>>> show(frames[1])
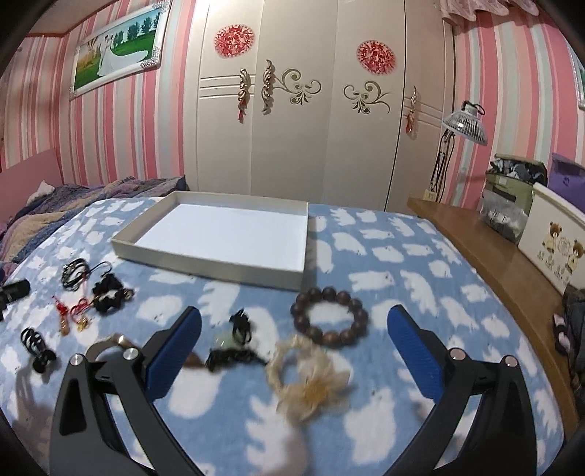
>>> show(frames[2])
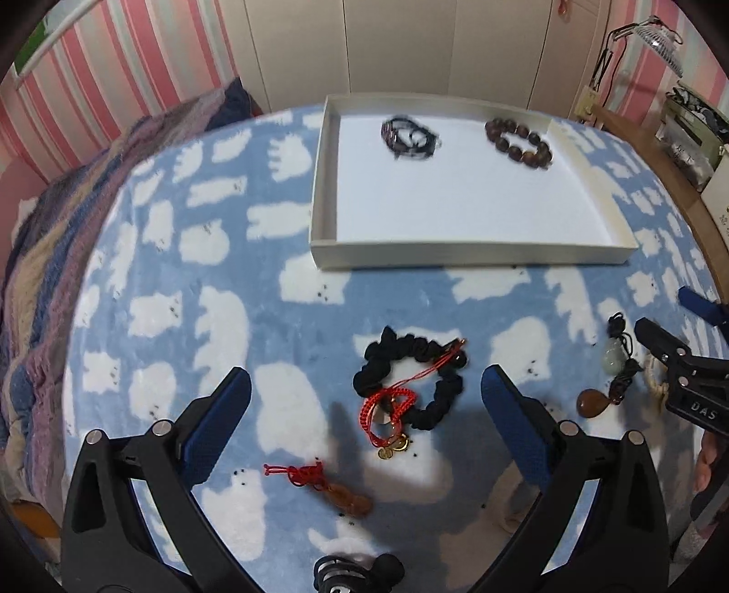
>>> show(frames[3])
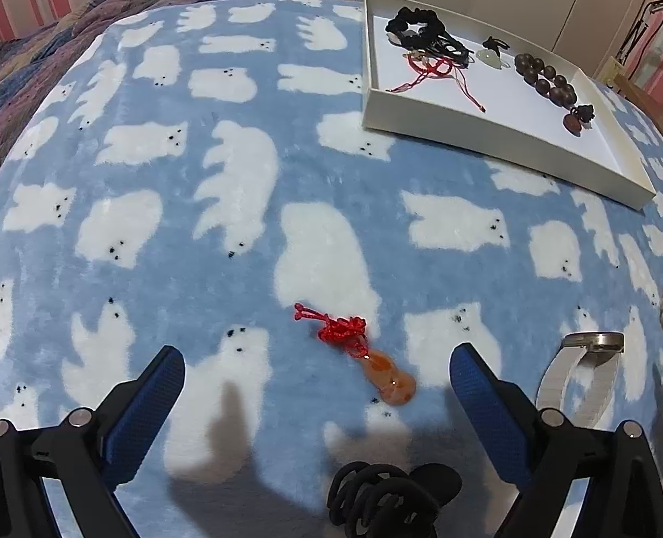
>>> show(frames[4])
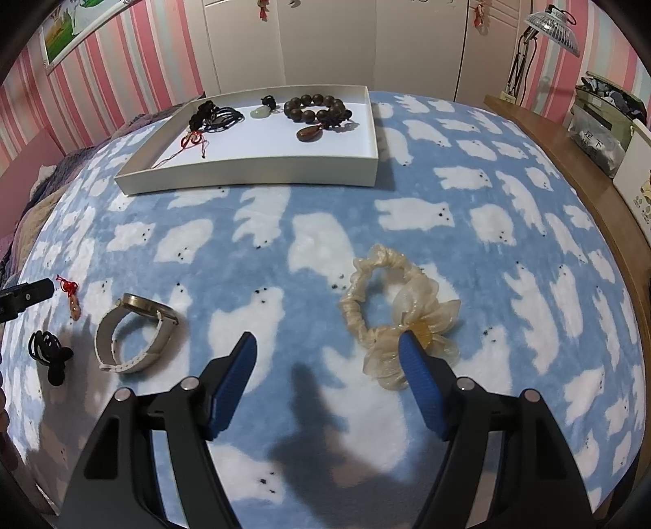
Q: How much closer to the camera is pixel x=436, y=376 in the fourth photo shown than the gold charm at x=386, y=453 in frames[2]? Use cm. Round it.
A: 8
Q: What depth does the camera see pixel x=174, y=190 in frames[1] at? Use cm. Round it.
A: 116
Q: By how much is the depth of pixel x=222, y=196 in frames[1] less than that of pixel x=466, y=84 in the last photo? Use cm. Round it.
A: 32
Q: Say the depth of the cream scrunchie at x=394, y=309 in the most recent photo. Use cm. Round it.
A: 14
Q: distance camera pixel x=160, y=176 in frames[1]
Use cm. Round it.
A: 172
